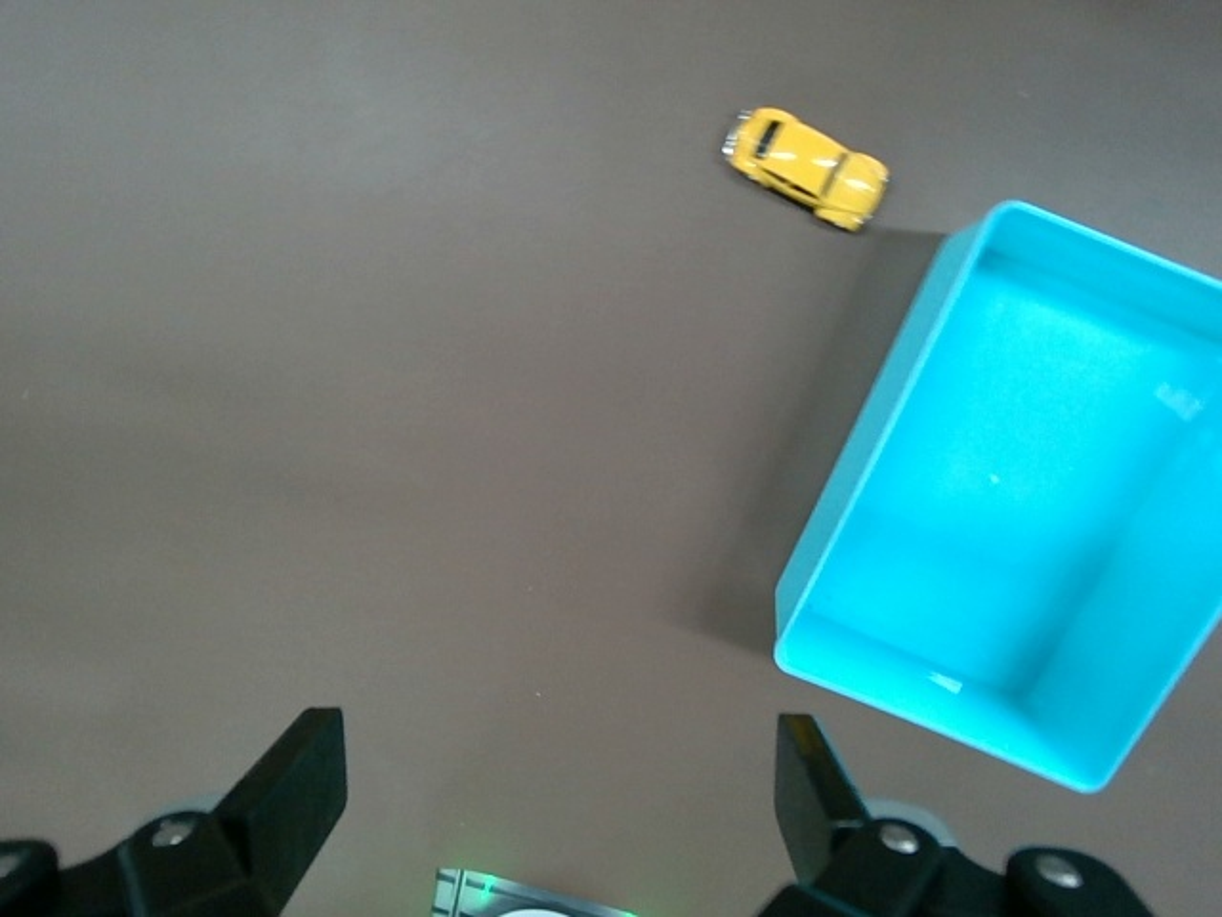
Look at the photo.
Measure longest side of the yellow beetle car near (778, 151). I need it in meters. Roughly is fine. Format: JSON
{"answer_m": 0.11}
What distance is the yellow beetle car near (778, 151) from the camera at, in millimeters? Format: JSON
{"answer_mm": 492}
